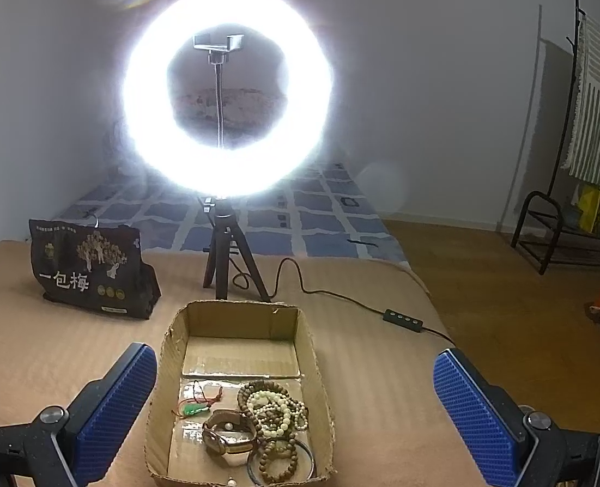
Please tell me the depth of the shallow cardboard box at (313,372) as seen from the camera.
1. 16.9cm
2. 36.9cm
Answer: 2
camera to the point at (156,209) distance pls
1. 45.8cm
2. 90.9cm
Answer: 2
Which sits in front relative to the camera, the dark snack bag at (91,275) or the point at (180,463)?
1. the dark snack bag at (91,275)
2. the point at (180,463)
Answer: 2
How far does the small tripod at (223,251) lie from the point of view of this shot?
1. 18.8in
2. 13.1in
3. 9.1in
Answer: 1
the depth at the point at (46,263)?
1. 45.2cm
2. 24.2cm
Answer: 1
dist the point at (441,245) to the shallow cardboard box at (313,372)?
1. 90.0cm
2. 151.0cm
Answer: 2
